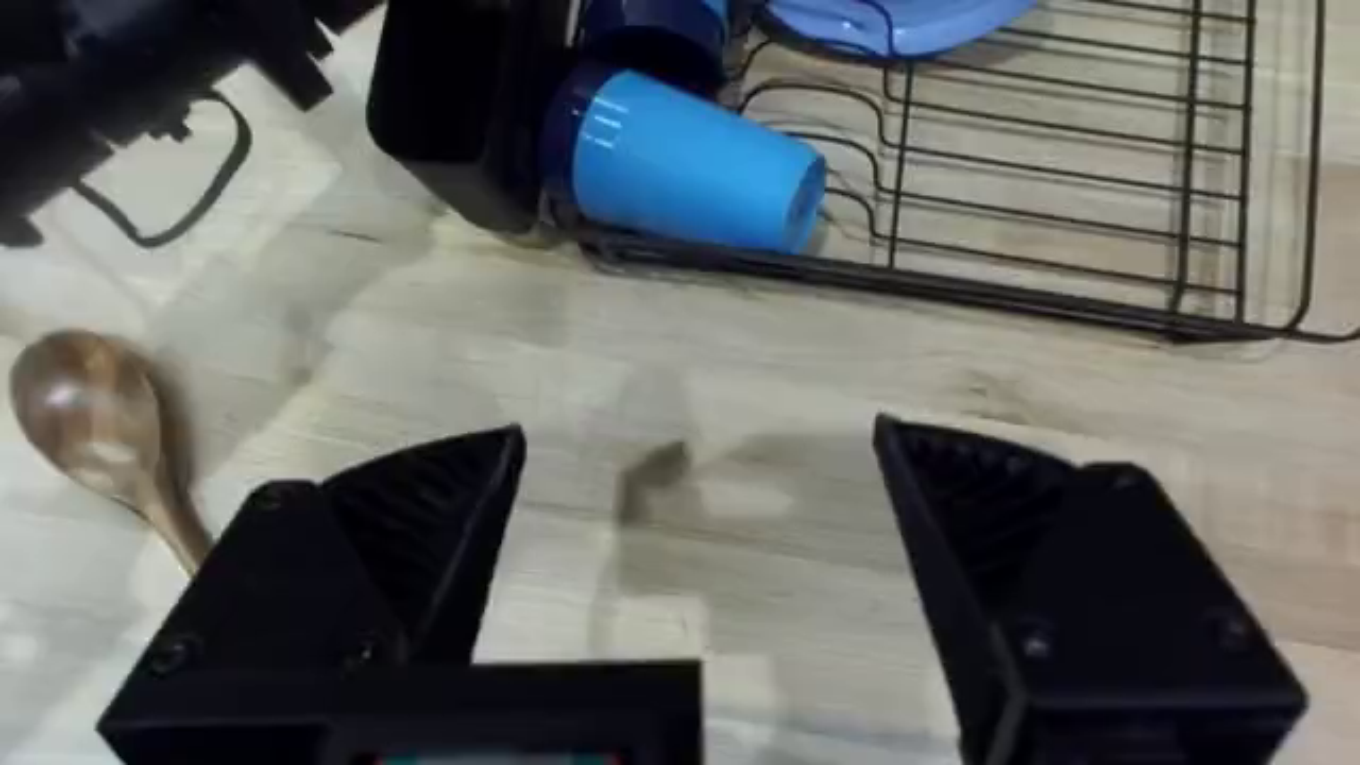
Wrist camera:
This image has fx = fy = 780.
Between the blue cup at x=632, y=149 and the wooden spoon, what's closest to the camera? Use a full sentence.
In this photo, of the blue cup at x=632, y=149 and the wooden spoon, the one closer to the camera is the blue cup.
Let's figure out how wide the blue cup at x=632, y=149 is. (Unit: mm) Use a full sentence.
The span of the blue cup at x=632, y=149 from edge to edge is 64mm.
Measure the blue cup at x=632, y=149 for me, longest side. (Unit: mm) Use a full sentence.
Measured end to end, the blue cup at x=632, y=149 is approximately 133mm.
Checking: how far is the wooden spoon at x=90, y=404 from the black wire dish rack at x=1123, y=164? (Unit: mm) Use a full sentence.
The segment joining the wooden spoon at x=90, y=404 and the black wire dish rack at x=1123, y=164 has a length of 596mm.
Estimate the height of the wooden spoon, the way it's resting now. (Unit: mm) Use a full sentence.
The wooden spoon stands 18mm high.
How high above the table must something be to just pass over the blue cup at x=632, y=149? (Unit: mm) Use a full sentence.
The top of the blue cup at x=632, y=149 is 109mm above the table.
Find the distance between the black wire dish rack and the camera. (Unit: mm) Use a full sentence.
The black wire dish rack has a depth from the camera of 452mm.
